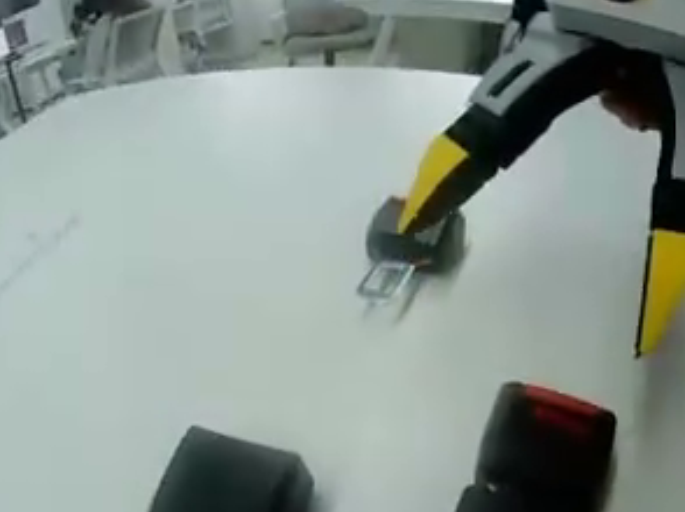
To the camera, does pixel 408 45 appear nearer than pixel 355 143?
No

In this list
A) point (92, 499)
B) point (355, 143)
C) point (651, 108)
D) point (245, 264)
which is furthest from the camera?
point (355, 143)

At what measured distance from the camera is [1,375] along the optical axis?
25.1 centimetres

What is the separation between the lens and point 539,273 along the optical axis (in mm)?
278

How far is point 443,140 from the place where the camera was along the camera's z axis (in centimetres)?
22.4

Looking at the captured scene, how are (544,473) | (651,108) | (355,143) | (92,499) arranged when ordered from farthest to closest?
(355,143) → (651,108) → (92,499) → (544,473)

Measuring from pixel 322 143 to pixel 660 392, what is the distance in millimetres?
361

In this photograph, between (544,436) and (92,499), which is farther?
(92,499)

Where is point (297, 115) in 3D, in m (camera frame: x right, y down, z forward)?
(-0.053, -0.161, 0.544)

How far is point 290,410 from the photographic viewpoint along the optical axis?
0.212 m

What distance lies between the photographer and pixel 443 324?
24.8cm

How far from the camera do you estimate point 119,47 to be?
2.742m

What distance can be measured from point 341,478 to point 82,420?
0.138 metres

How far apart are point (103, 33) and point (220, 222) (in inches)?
118.01

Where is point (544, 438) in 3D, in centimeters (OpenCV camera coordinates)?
(7.1, 6.3, 15.5)

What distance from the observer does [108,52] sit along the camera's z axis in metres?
2.650

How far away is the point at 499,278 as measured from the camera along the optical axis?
0.907 feet

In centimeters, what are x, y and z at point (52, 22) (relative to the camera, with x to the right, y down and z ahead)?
(-280.7, -243.8, 383.1)

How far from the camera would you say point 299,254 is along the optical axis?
1.021 ft

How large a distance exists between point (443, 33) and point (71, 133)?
2.290m

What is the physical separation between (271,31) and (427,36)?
2148 mm

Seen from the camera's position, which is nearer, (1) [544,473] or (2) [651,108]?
(1) [544,473]

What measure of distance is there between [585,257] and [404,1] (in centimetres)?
216.7
